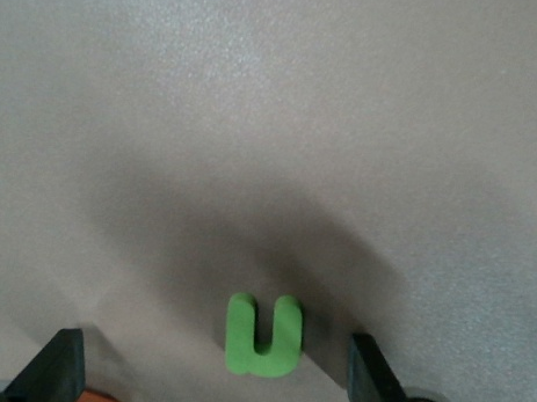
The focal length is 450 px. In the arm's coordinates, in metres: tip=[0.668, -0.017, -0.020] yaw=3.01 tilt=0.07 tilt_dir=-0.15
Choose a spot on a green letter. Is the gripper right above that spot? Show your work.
Green letter: at (265, 364)
Where the gripper would land: (216, 354)
Error right in the picture ≈ 0.018 m
Error up in the picture ≈ 0.007 m (as if seen from straight overhead; perspective puts the point's pixel below the landing spot)
Picture right, in the arm's axes = (cos(yaw), sin(yaw)) = (cos(3.01), sin(3.01)) = (-0.991, 0.131)
Picture up, in the arm's axes = (-sin(yaw), cos(yaw)) = (-0.131, -0.991)
Move = error right × picture right + error up × picture up = 0.018 × (-0.991, 0.131) + 0.007 × (-0.131, -0.991) = (-0.019, -0.005) m
Target = tip + move = (0.668, -0.017) + (-0.019, -0.005) = (0.649, -0.022) m
Length of the move = √((-0.019)² + (-0.005)²) = 0.01965 m
Lined up (within 0.02 m)? 0.01965 < 0.02, so yes
